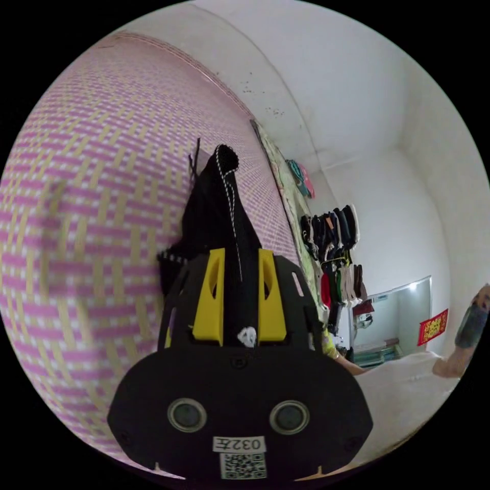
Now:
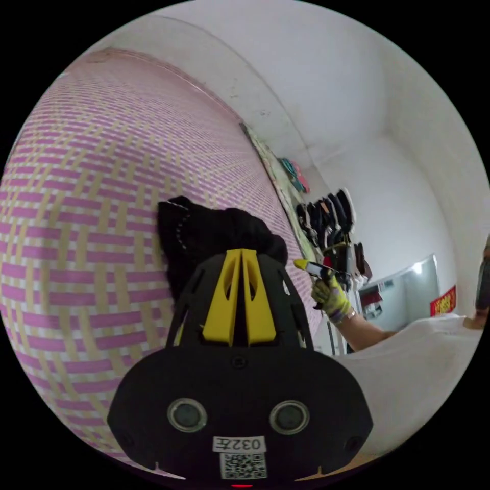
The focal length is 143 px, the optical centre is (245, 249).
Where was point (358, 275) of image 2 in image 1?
[353, 298]
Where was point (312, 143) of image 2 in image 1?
[323, 148]
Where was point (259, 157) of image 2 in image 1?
[268, 161]
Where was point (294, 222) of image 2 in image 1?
[297, 236]
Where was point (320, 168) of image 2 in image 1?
[327, 175]
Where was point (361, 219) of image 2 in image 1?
[364, 234]
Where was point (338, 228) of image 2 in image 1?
[340, 246]
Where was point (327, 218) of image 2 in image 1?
[331, 235]
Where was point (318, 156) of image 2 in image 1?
[327, 162]
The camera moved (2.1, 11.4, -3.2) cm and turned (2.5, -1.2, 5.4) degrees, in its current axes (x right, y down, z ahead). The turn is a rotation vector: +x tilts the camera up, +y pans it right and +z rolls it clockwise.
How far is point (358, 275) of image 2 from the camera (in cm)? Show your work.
Match in image 1: (353, 298)
Lens distortion: too large to triangulate
Depth ≈ 82.1 cm
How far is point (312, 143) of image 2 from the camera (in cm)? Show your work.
Match in image 1: (323, 148)
Lens distortion: too large to triangulate
Depth ≈ 183.4 cm
